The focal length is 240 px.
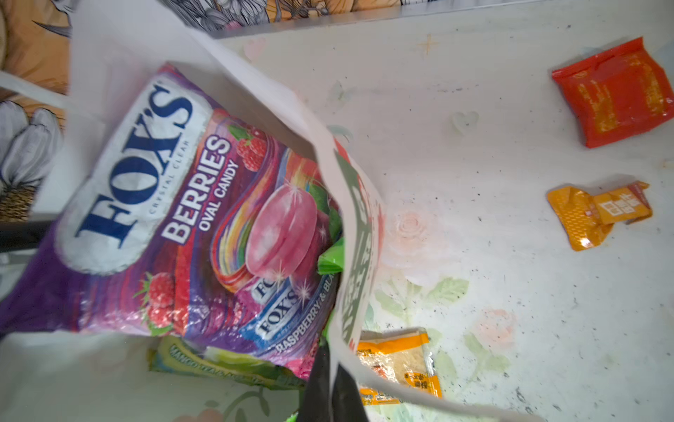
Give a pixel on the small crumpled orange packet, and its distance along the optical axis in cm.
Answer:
(597,215), 26.1 cm

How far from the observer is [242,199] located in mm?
115

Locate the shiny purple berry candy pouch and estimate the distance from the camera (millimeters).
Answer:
(175, 204), 106 millimeters

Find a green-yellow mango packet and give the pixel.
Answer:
(218, 366)

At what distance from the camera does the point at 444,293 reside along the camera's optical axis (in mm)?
306

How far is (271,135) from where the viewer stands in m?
0.130

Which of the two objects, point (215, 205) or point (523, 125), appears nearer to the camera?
point (215, 205)

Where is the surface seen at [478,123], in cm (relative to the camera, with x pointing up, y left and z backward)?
(12.9, -20.6, -32.7)

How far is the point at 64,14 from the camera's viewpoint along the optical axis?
393 mm

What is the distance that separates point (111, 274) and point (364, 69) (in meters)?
0.424

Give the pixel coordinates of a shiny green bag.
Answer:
(331,255)

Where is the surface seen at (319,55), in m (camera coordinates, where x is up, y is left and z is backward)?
(0.285, 0.020, -0.428)

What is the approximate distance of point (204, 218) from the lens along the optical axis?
0.108m

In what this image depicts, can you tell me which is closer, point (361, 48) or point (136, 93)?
point (136, 93)

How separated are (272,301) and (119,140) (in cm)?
9.5

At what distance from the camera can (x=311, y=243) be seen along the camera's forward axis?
127 millimetres

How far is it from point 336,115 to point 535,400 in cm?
43.7

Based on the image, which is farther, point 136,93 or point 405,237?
point 405,237

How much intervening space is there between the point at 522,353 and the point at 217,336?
13.12 inches

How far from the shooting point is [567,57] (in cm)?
30.9

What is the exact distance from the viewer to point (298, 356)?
0.120 meters
